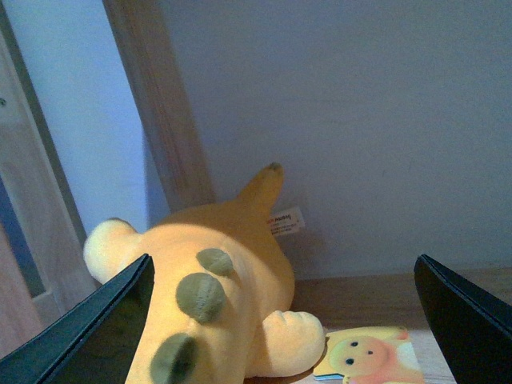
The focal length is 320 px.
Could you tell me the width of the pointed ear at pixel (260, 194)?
~32 millimetres.
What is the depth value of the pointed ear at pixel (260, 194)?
~319 millimetres.
